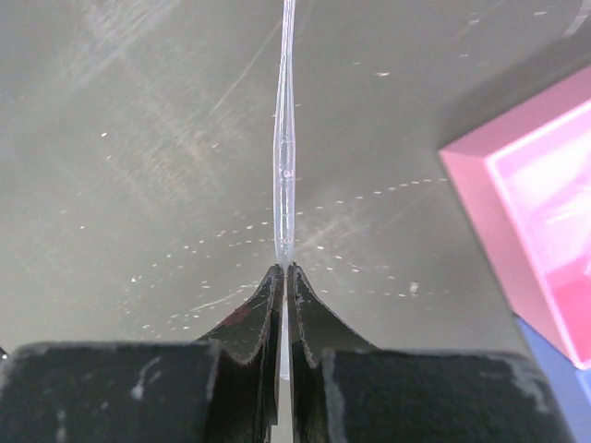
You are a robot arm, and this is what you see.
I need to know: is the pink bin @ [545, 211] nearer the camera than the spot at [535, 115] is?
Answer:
No
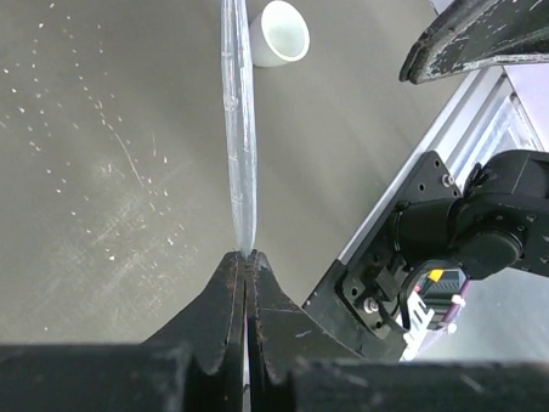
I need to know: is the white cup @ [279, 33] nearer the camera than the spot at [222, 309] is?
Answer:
No
